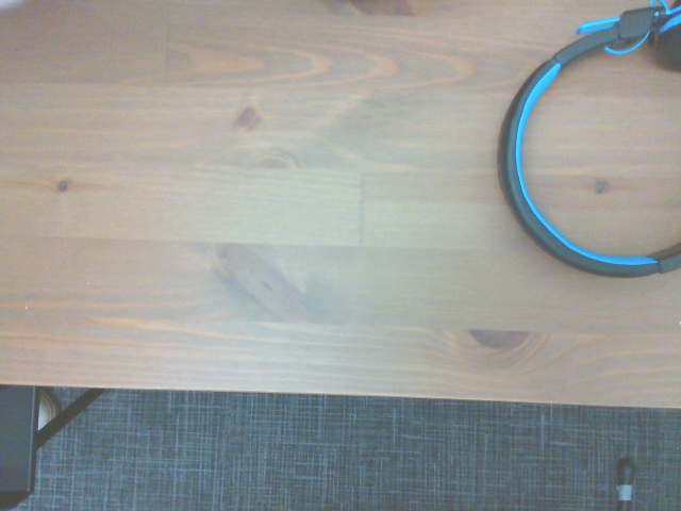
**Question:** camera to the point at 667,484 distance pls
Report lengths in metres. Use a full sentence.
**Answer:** Relative to the camera, the point at 667,484 sits at a depth of 1.076 metres.

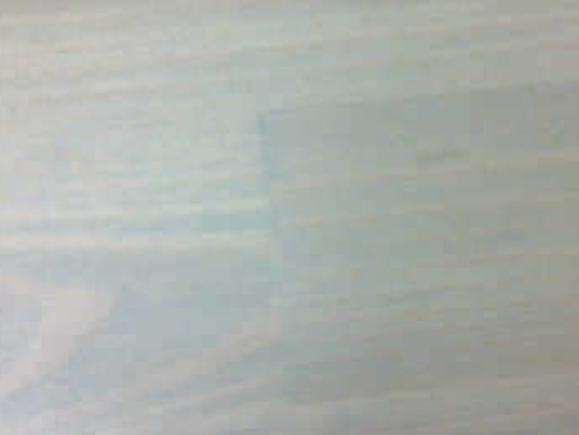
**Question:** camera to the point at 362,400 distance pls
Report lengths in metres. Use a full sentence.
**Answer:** Relative to the camera, the point at 362,400 sits at a depth of 0.153 metres.

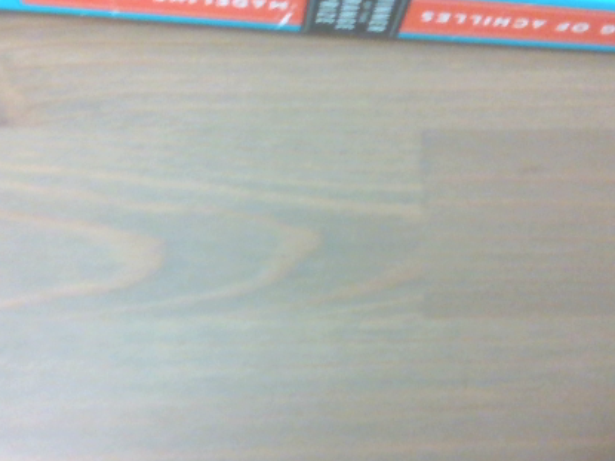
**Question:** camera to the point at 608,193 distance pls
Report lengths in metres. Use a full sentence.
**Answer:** Relative to the camera, the point at 608,193 sits at a depth of 0.224 metres.

